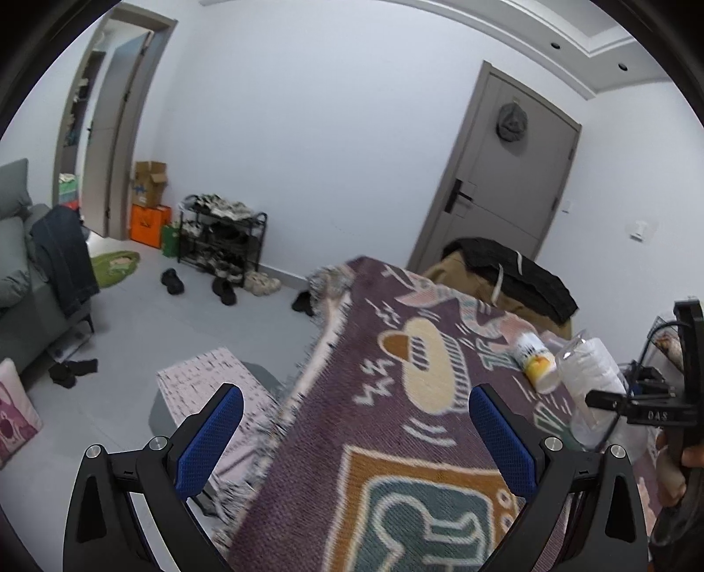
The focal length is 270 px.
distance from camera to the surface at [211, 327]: 1346 millimetres
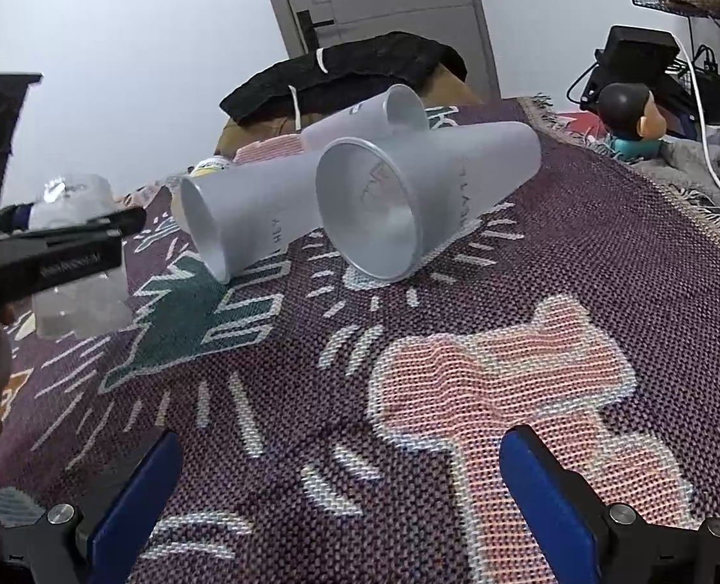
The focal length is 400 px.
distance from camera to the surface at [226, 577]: 108 millimetres
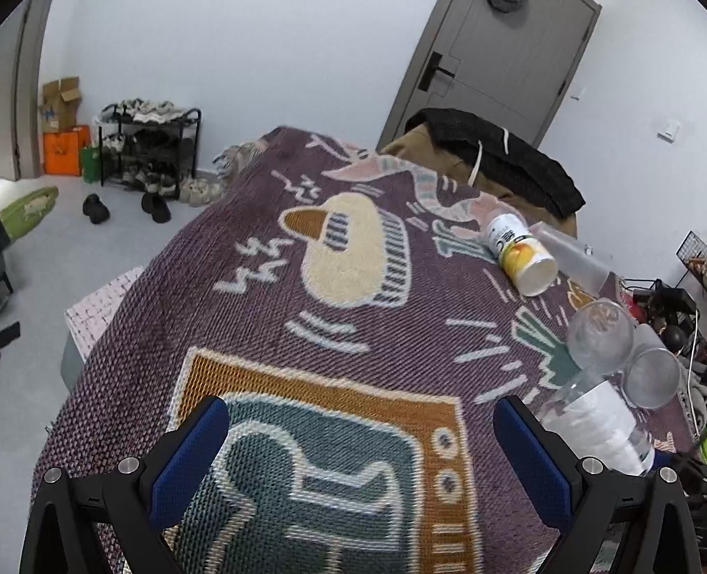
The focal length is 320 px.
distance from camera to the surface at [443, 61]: 1311 millimetres
